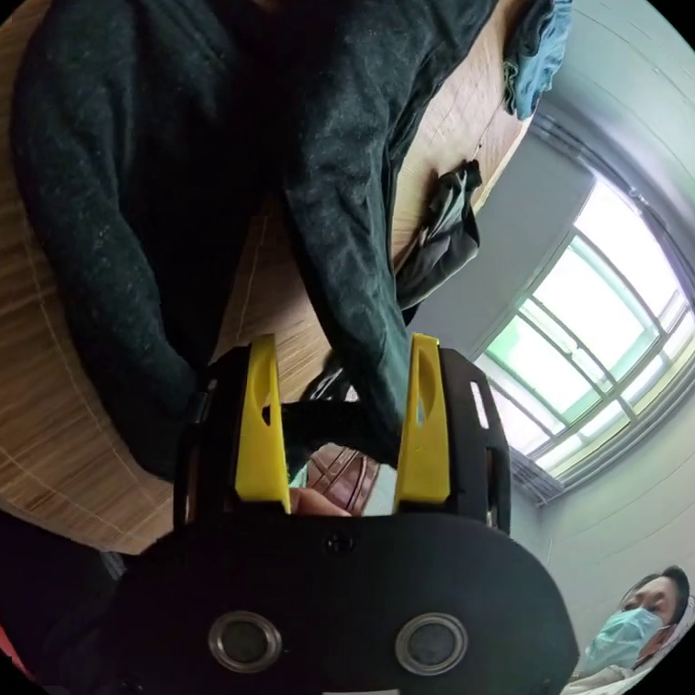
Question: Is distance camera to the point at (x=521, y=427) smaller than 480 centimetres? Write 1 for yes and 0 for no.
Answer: 1

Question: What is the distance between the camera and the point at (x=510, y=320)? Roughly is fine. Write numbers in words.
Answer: two hundred fourteen centimetres

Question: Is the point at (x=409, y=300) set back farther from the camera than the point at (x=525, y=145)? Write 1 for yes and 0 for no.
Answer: 0

